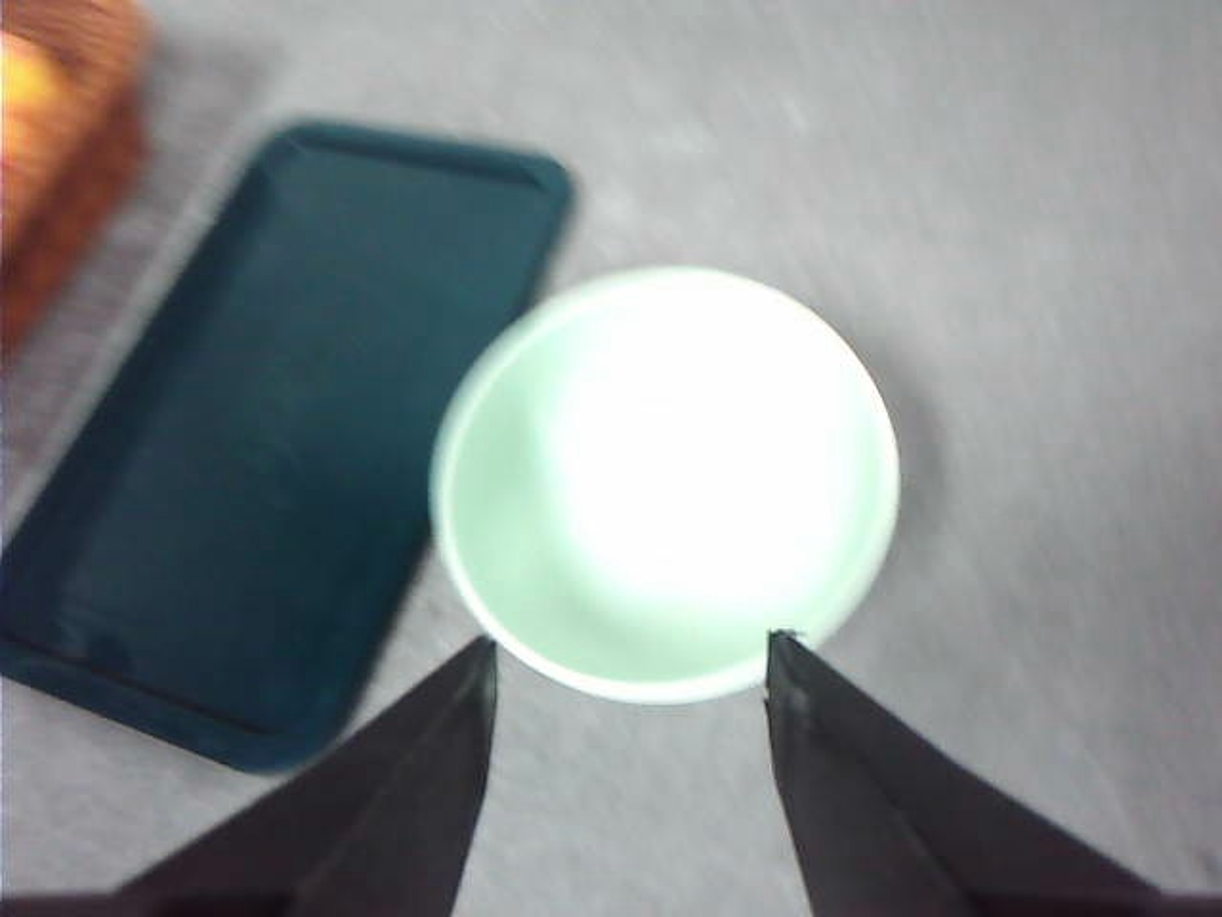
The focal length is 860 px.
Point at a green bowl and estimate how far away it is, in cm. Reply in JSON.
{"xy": [669, 467], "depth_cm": 31.5}
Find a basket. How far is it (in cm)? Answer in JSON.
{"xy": [58, 205], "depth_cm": 36.7}
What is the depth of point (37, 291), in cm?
37.5
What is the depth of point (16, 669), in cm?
31.5
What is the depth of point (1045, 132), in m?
0.347
